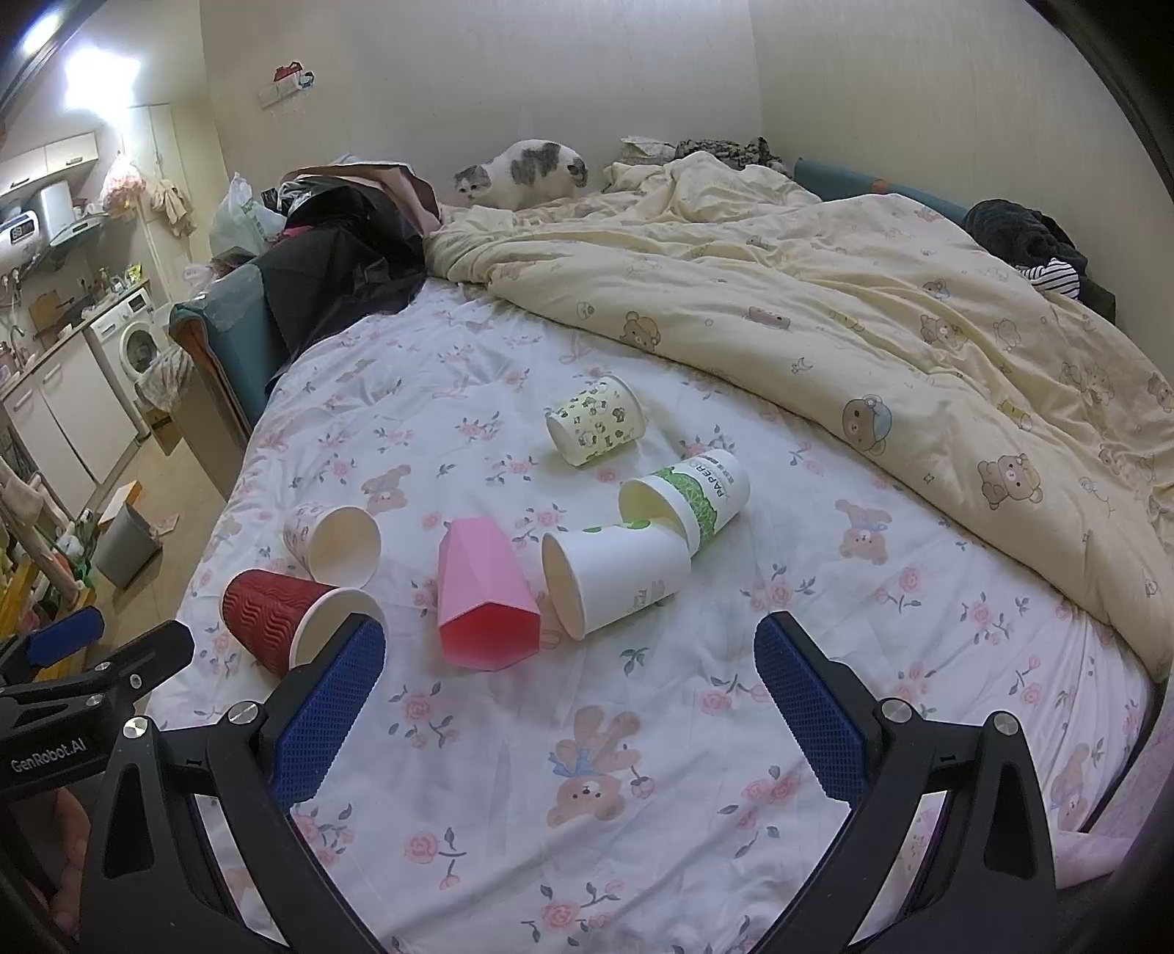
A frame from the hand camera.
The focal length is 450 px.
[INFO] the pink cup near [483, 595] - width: 2.3 inches.
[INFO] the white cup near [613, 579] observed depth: 10.2 inches.
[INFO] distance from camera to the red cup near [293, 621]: 8.8 inches.
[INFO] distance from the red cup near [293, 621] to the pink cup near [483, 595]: 4.7 inches.
